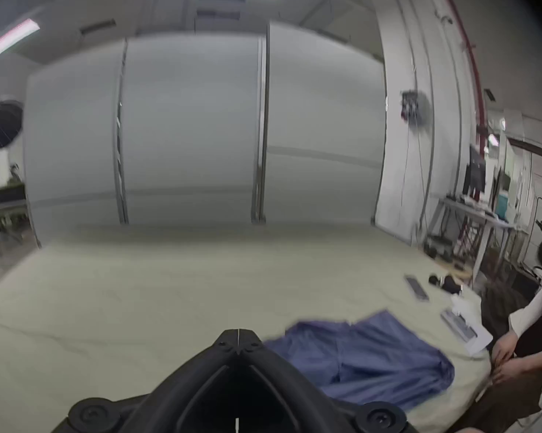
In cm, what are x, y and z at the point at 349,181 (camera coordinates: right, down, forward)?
(68.6, -31.8, 176.3)

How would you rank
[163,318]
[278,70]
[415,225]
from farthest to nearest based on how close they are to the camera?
[415,225], [278,70], [163,318]

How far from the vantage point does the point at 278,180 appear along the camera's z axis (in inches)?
61.55

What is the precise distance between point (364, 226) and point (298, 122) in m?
0.877

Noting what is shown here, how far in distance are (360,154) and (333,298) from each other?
153.1 cm

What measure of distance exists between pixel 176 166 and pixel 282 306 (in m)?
1.203

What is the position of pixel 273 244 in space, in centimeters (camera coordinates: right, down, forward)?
(1.4, 12.0, 89.9)

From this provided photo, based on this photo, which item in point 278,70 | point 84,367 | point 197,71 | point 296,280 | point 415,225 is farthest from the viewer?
point 415,225

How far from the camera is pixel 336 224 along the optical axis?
1.291 metres

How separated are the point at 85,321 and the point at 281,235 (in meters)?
0.861

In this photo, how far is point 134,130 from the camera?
1150mm

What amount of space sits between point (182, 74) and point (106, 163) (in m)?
0.816

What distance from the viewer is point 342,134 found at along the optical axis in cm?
162.3

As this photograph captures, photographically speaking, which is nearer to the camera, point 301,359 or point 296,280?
point 301,359

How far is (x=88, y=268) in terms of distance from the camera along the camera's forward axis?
1.710ft

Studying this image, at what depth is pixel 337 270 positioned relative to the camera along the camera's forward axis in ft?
2.397

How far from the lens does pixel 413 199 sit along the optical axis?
83.37 inches

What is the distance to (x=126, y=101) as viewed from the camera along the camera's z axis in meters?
1.073

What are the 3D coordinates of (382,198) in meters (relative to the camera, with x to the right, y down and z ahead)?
(1.496, -0.267, 2.592)

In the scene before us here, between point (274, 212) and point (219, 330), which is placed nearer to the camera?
point (219, 330)

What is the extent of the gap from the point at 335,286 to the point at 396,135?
2.485 metres

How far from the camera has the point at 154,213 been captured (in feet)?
4.419

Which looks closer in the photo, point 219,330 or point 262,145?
point 219,330
